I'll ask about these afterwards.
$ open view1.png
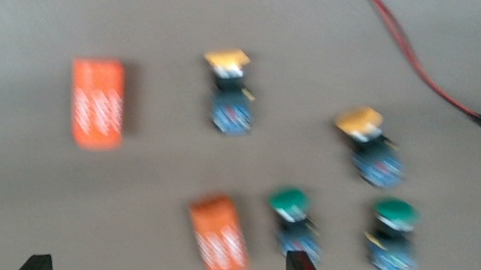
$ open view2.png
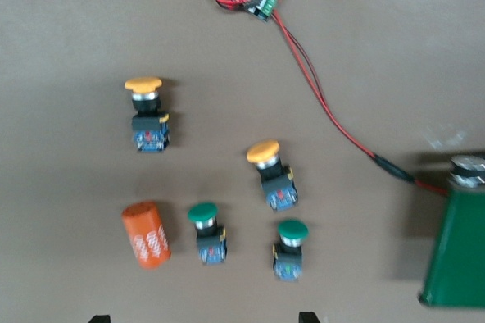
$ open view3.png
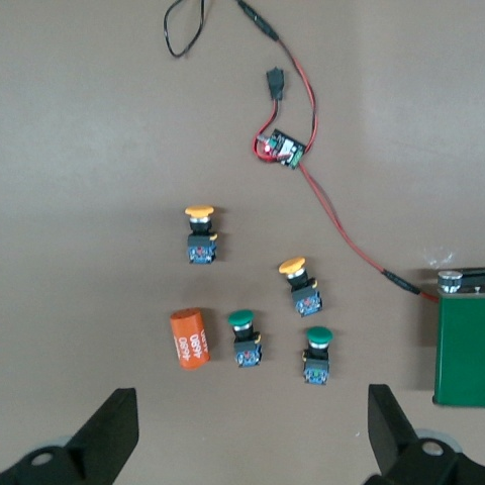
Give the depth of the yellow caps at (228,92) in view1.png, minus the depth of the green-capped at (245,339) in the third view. -0.181 m
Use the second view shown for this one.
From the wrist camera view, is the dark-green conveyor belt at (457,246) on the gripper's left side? no
